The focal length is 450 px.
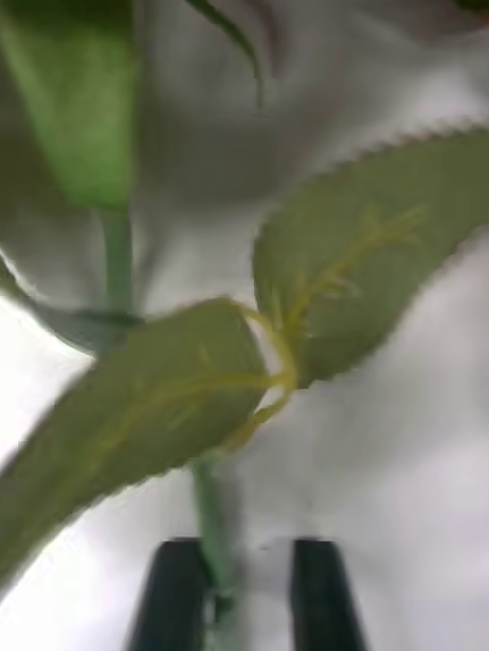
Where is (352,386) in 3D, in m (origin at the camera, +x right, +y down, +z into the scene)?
(0.022, 0.012, 0.091)

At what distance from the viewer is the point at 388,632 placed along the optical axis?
0.10 metres

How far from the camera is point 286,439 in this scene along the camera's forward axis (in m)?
0.09

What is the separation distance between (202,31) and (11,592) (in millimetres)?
125

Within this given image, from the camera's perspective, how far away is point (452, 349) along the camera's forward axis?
0.09 m

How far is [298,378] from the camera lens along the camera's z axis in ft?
0.29

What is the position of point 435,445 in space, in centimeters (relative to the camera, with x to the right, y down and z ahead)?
(4.1, 2.6, 9.3)

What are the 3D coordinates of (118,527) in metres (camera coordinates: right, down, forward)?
(-0.028, 0.045, 0.098)

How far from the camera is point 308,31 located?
78 millimetres

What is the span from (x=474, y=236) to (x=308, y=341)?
0.04 metres

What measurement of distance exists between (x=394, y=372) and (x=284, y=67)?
62 mm

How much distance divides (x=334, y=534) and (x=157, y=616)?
0.04 meters

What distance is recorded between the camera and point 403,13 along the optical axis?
0.08 meters

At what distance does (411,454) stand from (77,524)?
0.07 m

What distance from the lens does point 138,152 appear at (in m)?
0.08

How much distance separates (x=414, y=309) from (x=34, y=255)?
7.5 cm

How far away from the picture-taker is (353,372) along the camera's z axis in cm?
9.0

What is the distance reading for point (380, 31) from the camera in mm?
78
